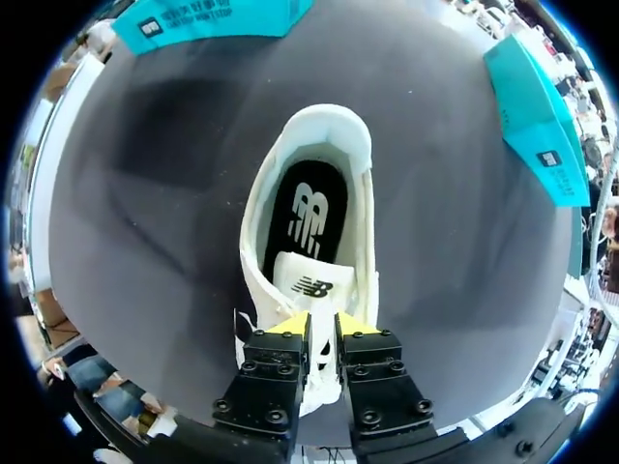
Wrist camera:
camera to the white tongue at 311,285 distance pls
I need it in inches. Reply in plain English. Roughly 4.4 in from the viewpoint.
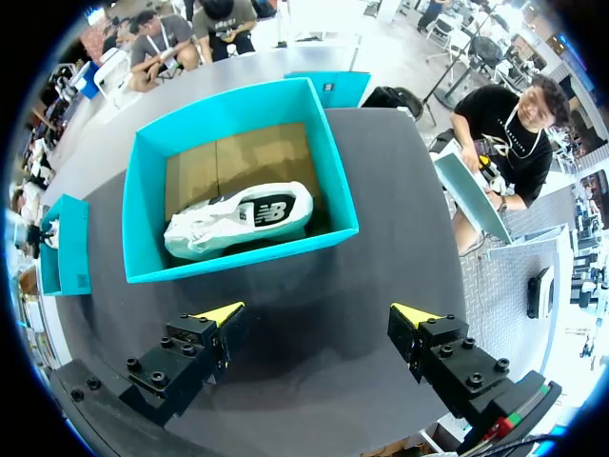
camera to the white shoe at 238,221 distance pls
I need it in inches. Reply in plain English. Roughly 10.9 in from the viewpoint.
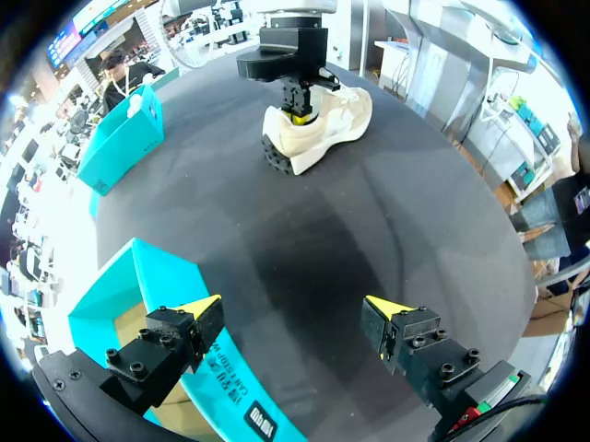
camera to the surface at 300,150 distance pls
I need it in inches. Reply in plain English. Roughly 12.0 in from the viewpoint.
